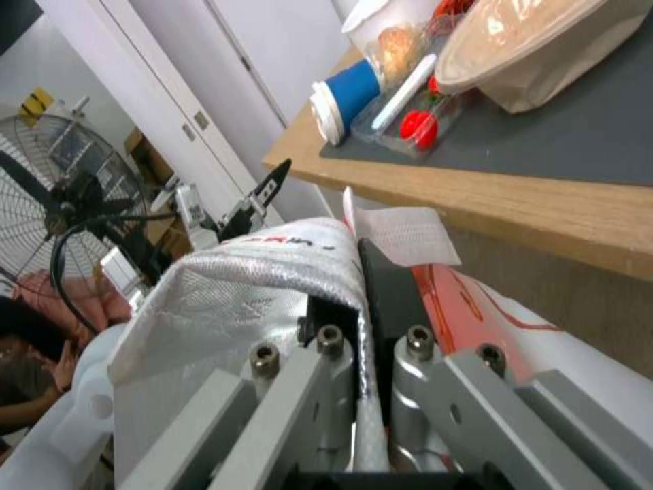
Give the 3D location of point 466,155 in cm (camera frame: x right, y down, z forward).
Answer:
(14.4, -7.3, 34.1)

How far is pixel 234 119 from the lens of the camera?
121.6cm

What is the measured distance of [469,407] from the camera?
0.071 m

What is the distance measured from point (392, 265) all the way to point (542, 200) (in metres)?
0.194

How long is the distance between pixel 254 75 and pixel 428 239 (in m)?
1.193

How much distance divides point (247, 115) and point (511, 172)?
1.104 meters

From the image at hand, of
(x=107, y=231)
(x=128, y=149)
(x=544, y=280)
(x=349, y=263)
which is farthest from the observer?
(x=128, y=149)

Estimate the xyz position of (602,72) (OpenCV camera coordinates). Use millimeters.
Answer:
(236, -114, 279)

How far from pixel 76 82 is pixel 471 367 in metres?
4.949

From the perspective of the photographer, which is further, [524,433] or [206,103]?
[206,103]

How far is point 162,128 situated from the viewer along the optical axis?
3.622 feet

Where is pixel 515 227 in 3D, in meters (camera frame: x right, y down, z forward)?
(0.149, -0.013, 0.260)

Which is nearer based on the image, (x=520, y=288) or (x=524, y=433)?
(x=524, y=433)

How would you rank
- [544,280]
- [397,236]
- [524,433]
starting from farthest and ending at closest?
1. [544,280]
2. [397,236]
3. [524,433]

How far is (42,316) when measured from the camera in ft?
4.364

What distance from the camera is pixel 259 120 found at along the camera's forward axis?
1.259m

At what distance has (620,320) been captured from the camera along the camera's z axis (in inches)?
32.44

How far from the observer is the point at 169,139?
1.130 metres

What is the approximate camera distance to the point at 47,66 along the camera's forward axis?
3.651m

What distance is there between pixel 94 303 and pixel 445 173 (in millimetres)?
1648

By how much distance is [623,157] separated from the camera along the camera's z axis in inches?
8.90

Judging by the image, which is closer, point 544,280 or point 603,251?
point 603,251

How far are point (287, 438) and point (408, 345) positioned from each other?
0.040m
